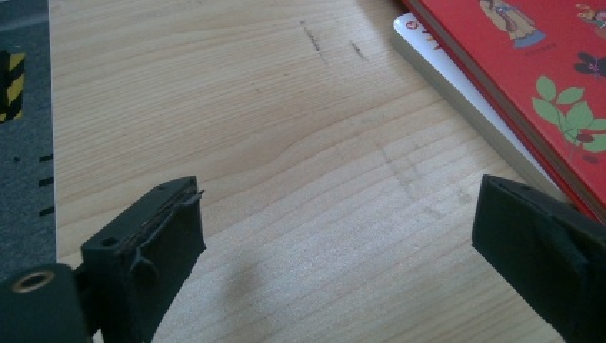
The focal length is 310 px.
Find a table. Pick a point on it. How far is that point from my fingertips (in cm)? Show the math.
Where the fingertips would meet: at (329, 192), depth: about 11.4 cm
Table: at (286, 143), depth: about 15.2 cm
Forward = object depth - fingertip depth = 15.2 - 11.4 = 3.8 cm
Right of the fingertips: about -1.8 cm
Down from the fingertips: about -2.1 cm
Straight-line distance = sqrt(forward^2 + right^2 + down^2) = sqrt(3.8^2 + (-1.8)^2 + (-2.1)^2) = 4.7 cm
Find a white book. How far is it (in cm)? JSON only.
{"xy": [458, 89], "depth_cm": 15.1}
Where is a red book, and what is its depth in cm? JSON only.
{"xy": [528, 79], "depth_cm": 13.7}
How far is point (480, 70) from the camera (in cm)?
14.3
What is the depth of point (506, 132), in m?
0.136
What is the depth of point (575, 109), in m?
0.128
